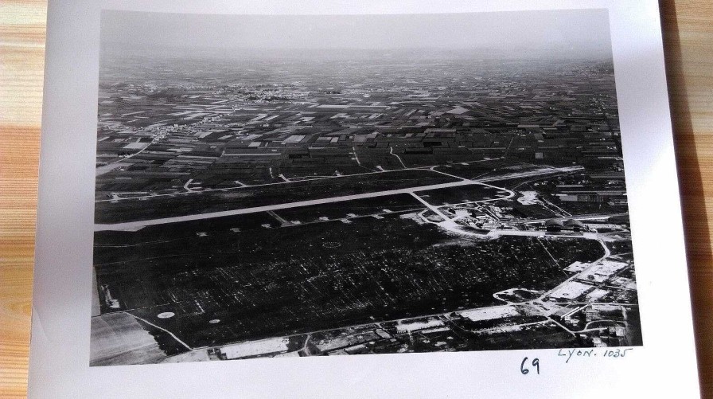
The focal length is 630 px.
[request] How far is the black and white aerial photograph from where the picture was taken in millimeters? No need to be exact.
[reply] 268
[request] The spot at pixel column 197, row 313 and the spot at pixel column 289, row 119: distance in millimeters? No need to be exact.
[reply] 90
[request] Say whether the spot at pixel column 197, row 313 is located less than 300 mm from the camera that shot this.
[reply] yes
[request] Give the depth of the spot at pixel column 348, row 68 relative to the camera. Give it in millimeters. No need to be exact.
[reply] 279
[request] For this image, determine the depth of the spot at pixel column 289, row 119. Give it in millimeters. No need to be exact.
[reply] 273
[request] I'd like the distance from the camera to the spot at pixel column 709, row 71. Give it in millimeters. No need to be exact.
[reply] 284
